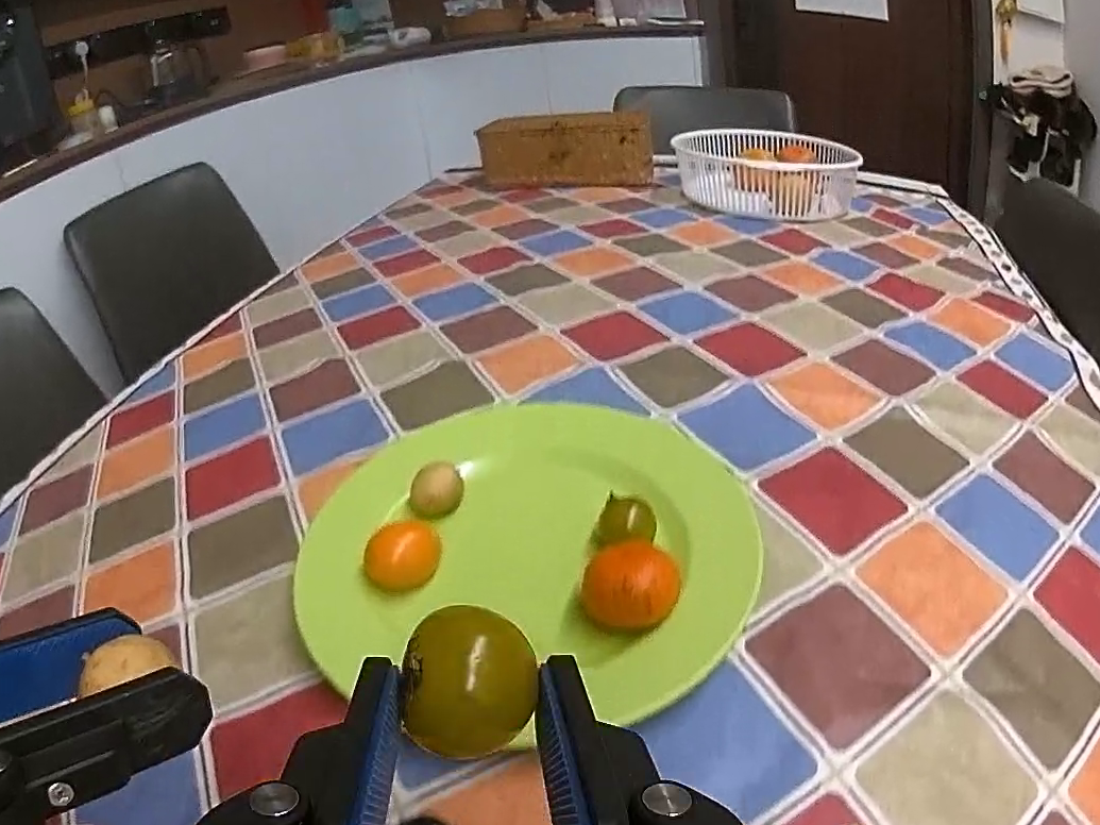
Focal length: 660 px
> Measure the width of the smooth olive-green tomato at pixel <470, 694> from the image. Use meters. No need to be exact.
0.02 m
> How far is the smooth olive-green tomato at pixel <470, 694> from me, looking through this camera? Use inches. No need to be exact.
4 in
